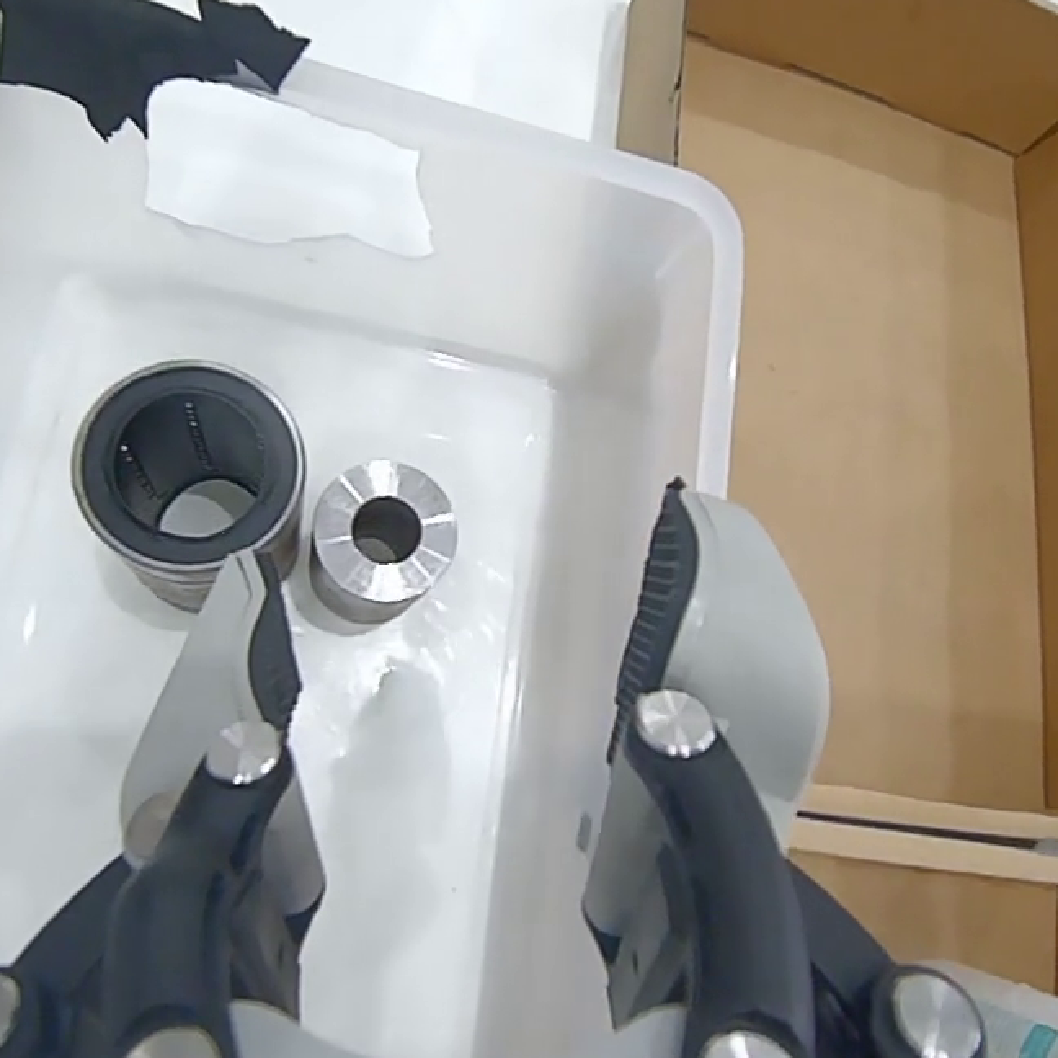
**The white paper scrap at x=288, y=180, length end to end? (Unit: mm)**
I'd say 72 millimeters.

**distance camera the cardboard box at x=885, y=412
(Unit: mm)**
Around 316 millimeters.

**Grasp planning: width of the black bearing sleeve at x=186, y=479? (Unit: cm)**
About 5.4 centimeters across.

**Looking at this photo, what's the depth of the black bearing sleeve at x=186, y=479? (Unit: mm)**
The depth is 233 millimeters.

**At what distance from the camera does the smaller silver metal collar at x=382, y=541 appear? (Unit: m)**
The smaller silver metal collar at x=382, y=541 sits about 0.225 meters away.

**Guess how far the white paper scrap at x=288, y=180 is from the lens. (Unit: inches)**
Close to 8.1 inches.

